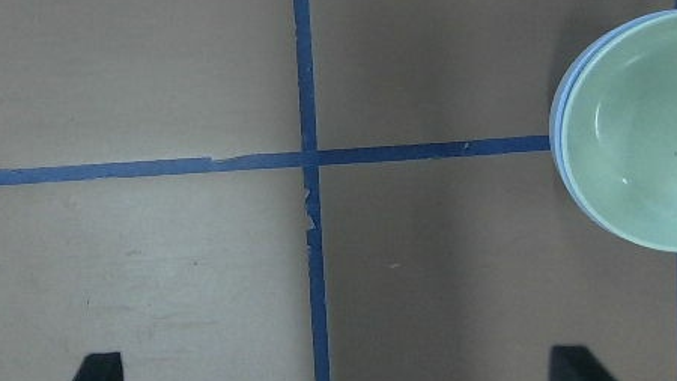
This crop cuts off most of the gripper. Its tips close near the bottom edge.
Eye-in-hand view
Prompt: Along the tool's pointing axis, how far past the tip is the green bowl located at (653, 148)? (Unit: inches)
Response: It's 11.2in.

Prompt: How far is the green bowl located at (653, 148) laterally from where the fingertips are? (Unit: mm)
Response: About 222mm right, I think.

